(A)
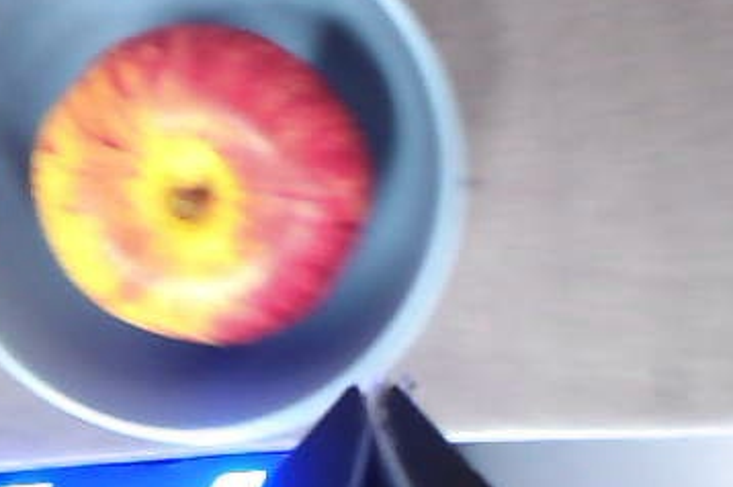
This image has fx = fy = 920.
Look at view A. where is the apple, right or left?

Left.

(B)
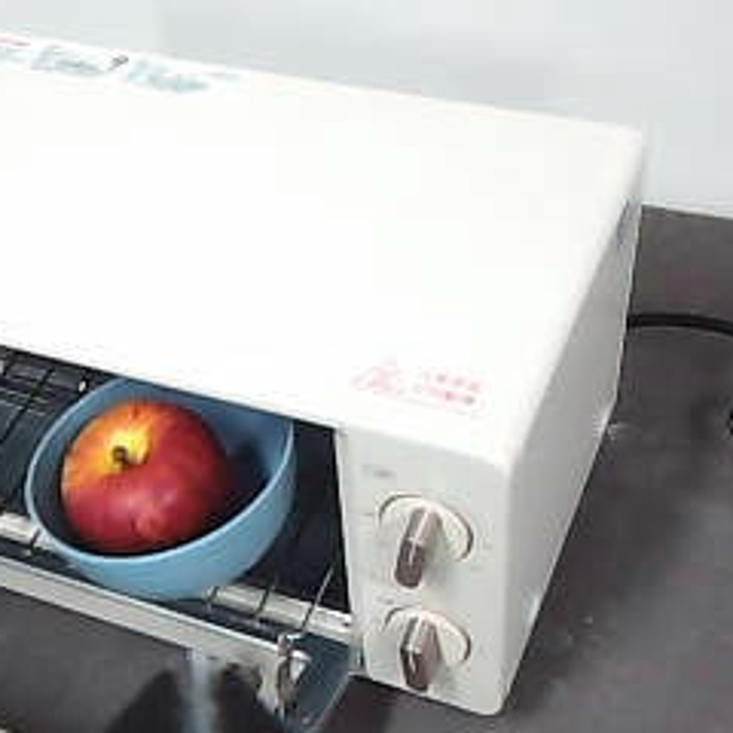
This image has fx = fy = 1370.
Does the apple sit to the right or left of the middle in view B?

Left.

